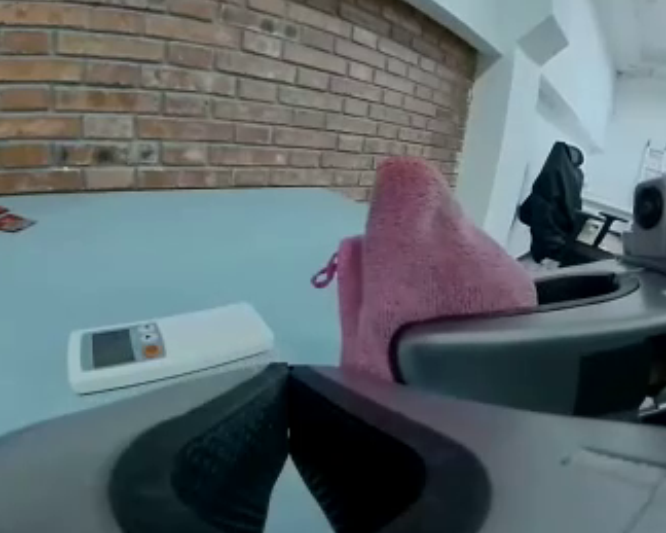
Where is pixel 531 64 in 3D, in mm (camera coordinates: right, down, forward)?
(1079, -995, 1306)

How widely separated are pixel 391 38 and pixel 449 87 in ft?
1.443

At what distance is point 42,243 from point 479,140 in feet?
5.441

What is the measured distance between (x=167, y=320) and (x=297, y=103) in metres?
0.737

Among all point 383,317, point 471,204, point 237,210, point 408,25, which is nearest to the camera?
point 383,317

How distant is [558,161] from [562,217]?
39.2 cm

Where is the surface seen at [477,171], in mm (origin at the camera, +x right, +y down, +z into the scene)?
(719, -441, 1436)

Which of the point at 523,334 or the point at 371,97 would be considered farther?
the point at 371,97

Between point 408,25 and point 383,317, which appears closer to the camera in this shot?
point 383,317

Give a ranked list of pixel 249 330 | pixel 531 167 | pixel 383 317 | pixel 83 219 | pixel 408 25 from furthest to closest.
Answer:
1. pixel 531 167
2. pixel 408 25
3. pixel 83 219
4. pixel 249 330
5. pixel 383 317

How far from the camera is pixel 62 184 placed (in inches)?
19.62

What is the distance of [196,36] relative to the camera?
0.542 meters

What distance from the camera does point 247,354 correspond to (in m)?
0.257

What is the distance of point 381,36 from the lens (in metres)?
0.873

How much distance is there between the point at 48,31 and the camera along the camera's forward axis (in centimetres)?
34.7

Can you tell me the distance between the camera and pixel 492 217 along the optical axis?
1.490 meters

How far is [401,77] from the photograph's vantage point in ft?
3.295

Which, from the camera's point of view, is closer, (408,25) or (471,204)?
(408,25)

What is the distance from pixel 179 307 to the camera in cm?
29.3

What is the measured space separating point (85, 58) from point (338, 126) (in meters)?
0.713

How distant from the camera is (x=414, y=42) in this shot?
3.213 feet

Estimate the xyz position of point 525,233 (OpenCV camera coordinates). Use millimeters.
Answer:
(1722, -246, 2619)

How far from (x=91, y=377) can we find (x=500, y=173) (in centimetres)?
164.7
